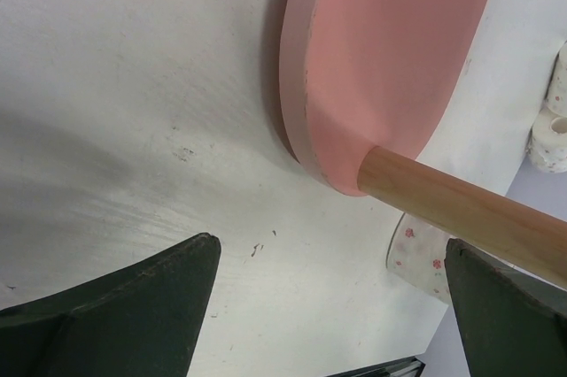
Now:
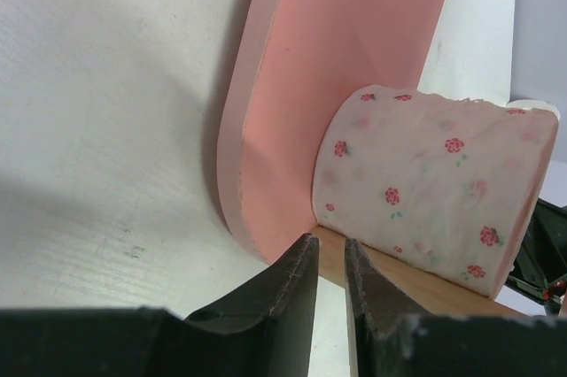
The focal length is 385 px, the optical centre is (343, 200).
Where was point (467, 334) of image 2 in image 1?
on the gripper
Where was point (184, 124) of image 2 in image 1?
[237, 8]
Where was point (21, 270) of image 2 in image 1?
[67, 157]
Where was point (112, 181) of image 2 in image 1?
[159, 67]
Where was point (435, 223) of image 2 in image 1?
moved
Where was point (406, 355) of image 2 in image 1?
on the gripper
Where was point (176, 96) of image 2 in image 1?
out of view
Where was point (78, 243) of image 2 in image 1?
[124, 136]
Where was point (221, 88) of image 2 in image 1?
out of view
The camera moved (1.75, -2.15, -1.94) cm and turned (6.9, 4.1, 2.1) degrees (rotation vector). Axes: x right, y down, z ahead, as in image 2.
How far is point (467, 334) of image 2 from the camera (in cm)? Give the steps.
Same point in image 1: it moves with the camera, so can't triangulate
Estimated depth ≈ 3.2 cm
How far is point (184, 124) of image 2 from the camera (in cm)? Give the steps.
Same point in image 1: (237, 8)
Lens distortion: small
Without the rotation = (237, 8) rotated by (-6.9, -4.1, -2.1) degrees = (207, 64)
Disparity in y = 64 − 124 = -60 px
Pixels from centre = 64 − 200 = -136 px
Depth = (focal length × move down − pixels from centre × move ahead) ÷ disparity = (385 × (-2.15) − (-136) × (-1.94)) ÷ (-60) = (-827.75 − 263.84) ÷ (-60) = -1091.59 ÷ (-60) = 18.2 cm
